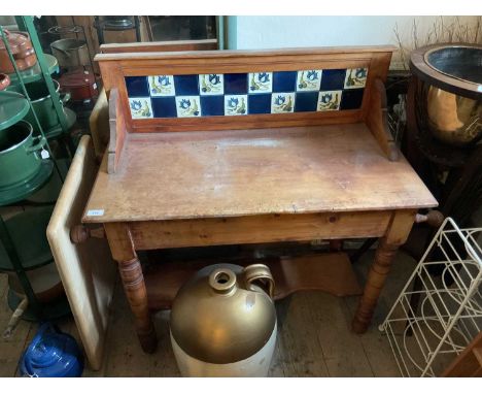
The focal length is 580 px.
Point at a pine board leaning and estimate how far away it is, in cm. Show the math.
Pixel: (82, 258)
Edges: (80, 140), (95, 367)
Apparent size = √((95 - 80)² + (367 - 140)²) = 227 px
Real size ≈ 83.3 cm
Depth = focal length · real size / apparent size = 580 · 83.3 / 227 = 212.8 cm
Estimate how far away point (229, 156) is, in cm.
207.7
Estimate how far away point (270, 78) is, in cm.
213.2
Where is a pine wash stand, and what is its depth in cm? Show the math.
Pixel: (249, 158)
Edges: (104, 161), (401, 155)
Apparent size = √((401 - 104)² + (161 - 155)²) = 297 px
Real size ≈ 105.1 cm
Depth = focal length · real size / apparent size = 580 · 105.1 / 297 = 205.2 cm
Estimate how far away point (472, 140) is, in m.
2.048
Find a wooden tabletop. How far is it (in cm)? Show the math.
Pixel: (252, 175)
Edges: (95, 185), (413, 172)
Apparent size = √((413 - 95)² + (185 - 172)²) = 318 px
Real size ≈ 108.0 cm
Depth = focal length · real size / apparent size = 580 · 108.0 / 318 = 197.0 cm
